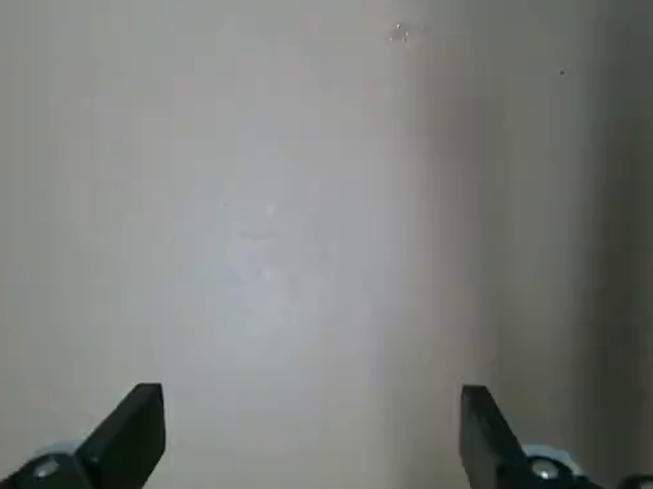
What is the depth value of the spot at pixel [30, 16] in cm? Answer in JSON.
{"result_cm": 55.0}
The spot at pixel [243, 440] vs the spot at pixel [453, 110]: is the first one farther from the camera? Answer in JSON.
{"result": true}
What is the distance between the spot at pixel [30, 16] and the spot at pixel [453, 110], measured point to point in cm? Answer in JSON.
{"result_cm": 47.4}
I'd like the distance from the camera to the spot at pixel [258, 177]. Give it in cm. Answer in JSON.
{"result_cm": 57.2}
